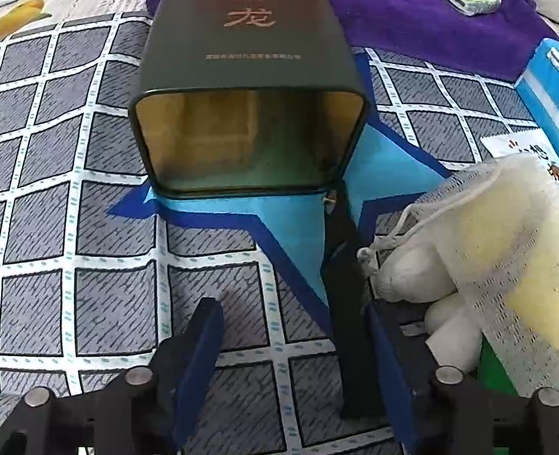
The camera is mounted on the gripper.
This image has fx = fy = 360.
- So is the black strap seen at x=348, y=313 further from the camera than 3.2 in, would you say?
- yep
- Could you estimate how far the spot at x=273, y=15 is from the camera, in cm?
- Looks like 11.8 cm.
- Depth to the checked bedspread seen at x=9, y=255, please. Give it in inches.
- It's about 4.9 in away.
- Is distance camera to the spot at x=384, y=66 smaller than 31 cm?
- yep
